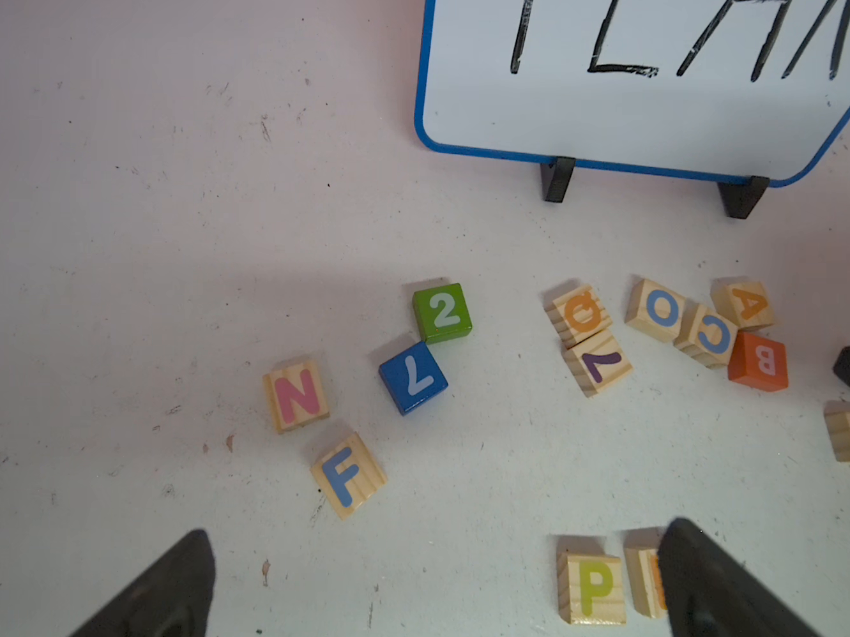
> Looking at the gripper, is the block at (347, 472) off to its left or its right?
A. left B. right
A
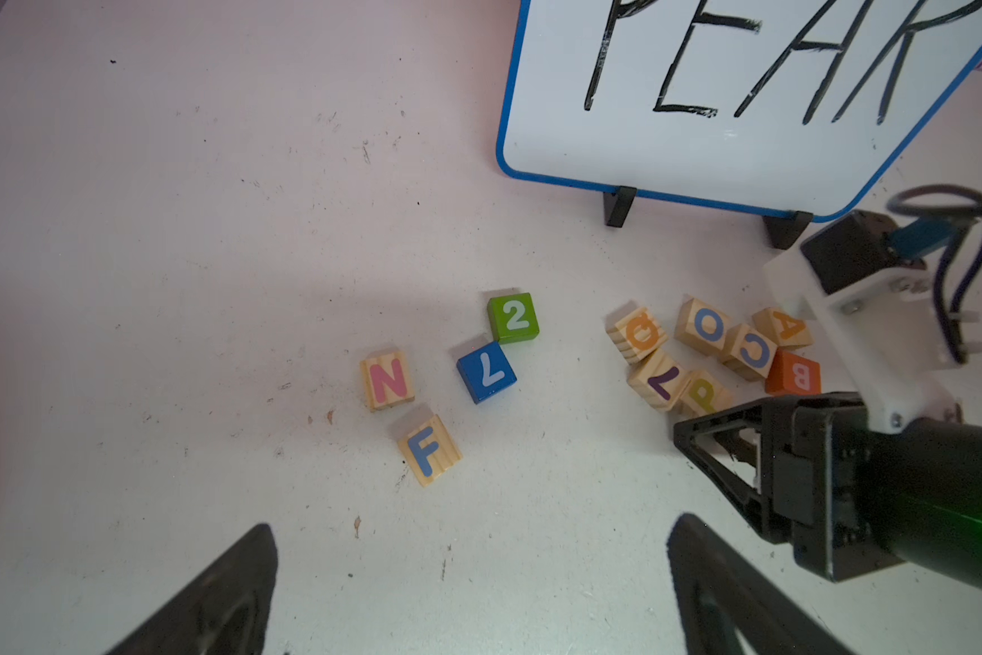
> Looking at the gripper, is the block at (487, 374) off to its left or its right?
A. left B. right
B
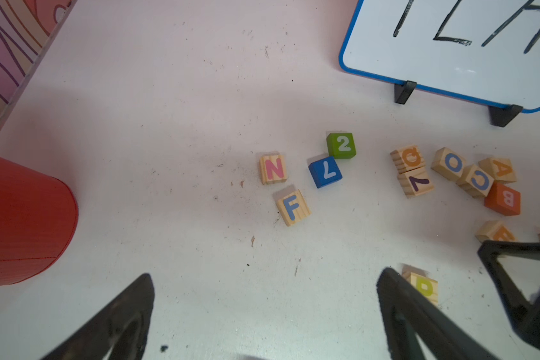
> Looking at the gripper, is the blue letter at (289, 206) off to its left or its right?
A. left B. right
B
